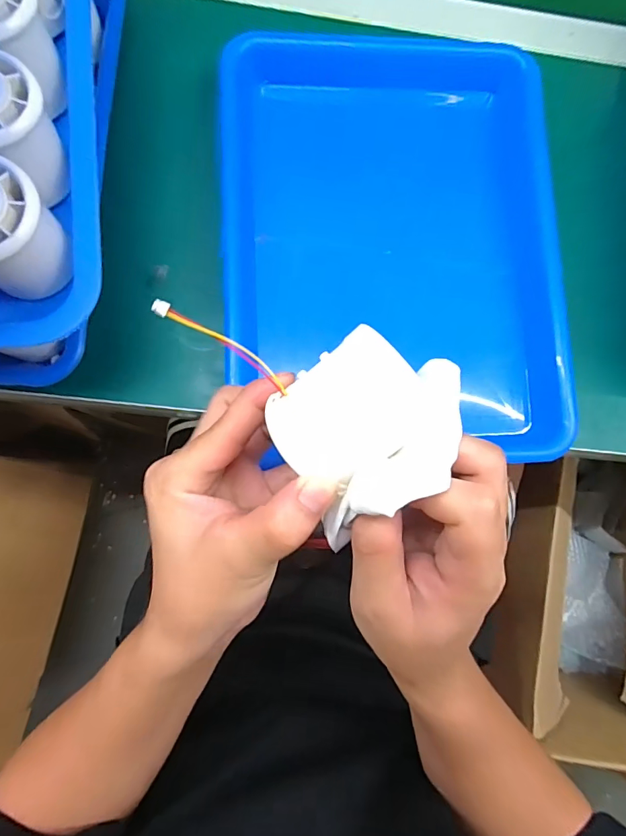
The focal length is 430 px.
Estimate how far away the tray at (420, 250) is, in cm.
34.1
